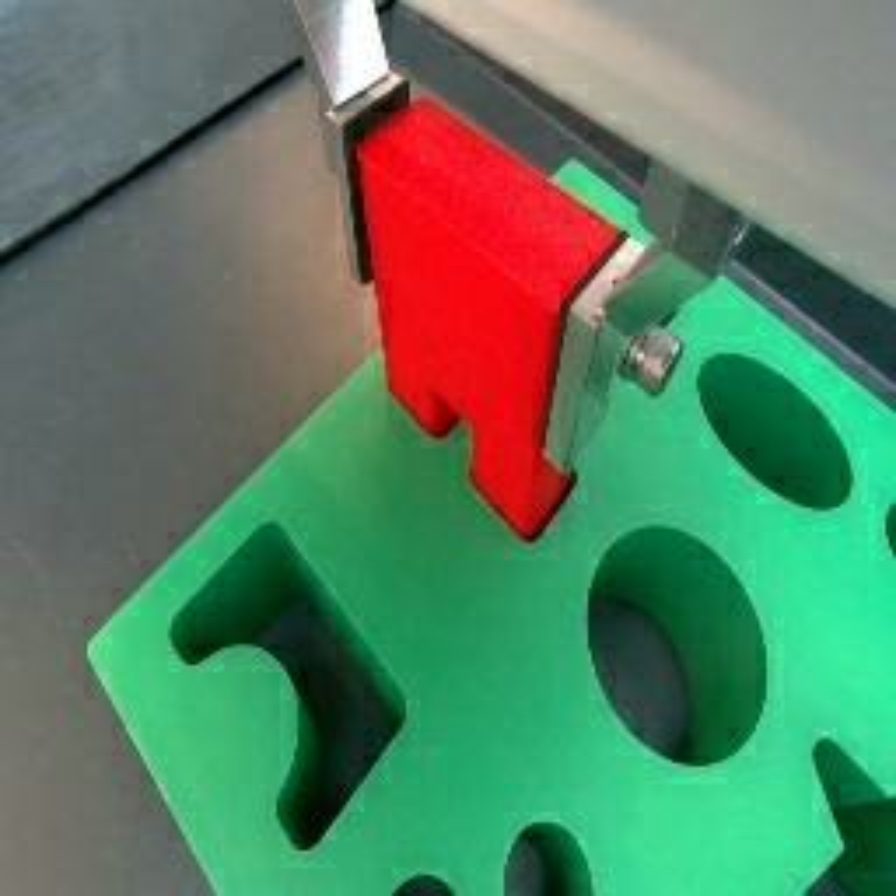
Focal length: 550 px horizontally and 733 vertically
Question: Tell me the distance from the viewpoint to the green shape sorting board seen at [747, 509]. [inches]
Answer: ~7 inches.

